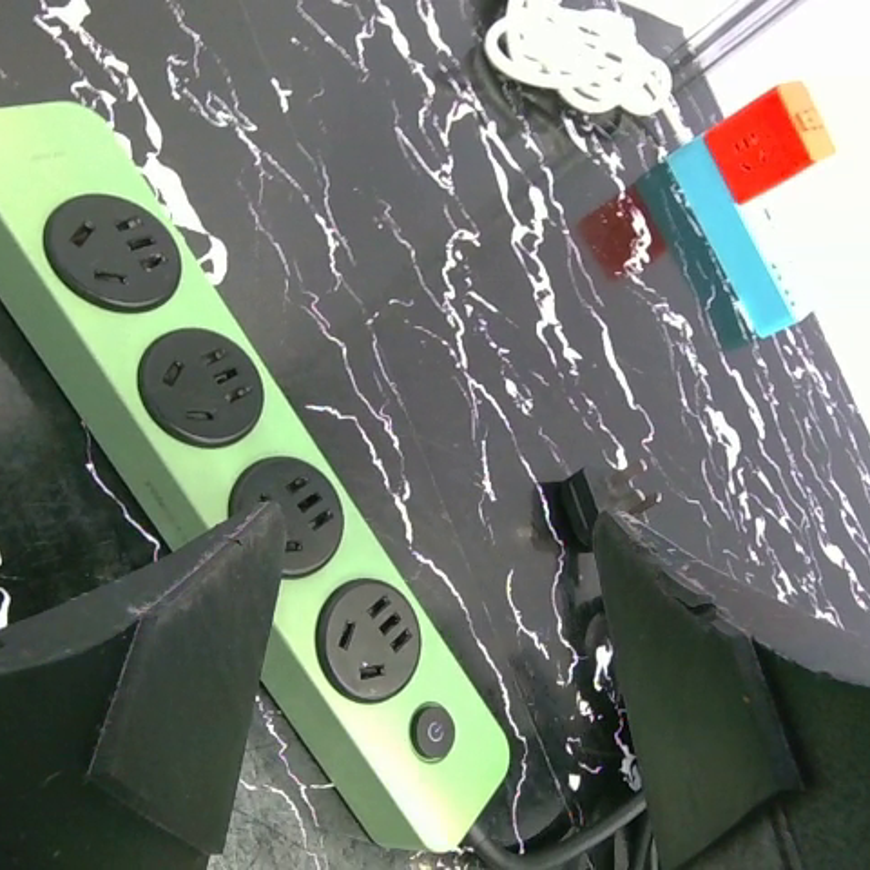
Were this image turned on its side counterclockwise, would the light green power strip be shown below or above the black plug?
Below
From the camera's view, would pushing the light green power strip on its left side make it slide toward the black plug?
Yes
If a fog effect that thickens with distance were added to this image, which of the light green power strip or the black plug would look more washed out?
The black plug
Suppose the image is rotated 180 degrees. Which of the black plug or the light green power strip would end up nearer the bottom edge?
The light green power strip
